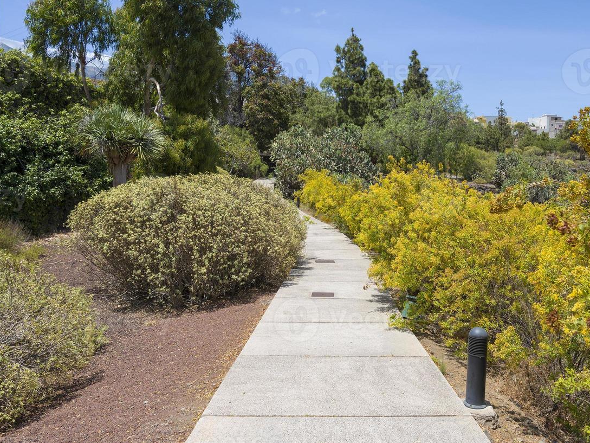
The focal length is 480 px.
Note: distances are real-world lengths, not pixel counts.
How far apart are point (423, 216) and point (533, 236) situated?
133 cm

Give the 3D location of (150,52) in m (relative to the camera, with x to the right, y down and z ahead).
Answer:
(-5.55, -6.54, 18.83)

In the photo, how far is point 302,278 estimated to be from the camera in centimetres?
863

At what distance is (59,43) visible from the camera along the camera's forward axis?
20072 millimetres

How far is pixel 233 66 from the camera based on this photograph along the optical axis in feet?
143

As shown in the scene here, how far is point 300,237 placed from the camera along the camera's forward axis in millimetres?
9991

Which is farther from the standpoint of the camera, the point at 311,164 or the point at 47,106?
the point at 311,164

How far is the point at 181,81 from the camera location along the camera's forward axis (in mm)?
19155

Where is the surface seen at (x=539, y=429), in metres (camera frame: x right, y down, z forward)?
(2.03, 1.72, 3.83)

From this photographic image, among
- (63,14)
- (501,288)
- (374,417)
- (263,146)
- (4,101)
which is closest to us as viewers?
(374,417)

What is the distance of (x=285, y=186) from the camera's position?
25798 millimetres

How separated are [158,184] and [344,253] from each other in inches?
195

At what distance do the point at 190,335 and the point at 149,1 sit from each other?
15705 mm

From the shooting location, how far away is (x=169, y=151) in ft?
57.0

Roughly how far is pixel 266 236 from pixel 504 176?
31595 mm

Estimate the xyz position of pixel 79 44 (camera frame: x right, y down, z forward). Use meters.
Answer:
(-8.86, -7.30, 20.36)

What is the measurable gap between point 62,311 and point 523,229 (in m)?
4.91

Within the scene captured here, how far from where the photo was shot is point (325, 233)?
1451 cm

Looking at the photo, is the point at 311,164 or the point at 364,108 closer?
the point at 311,164

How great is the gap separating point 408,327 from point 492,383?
1.38 m

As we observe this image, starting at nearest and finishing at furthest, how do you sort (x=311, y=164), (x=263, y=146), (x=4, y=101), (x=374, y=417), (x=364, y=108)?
1. (x=374, y=417)
2. (x=4, y=101)
3. (x=311, y=164)
4. (x=364, y=108)
5. (x=263, y=146)

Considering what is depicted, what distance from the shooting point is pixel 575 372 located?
333 centimetres

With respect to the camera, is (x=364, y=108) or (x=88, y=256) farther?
(x=364, y=108)
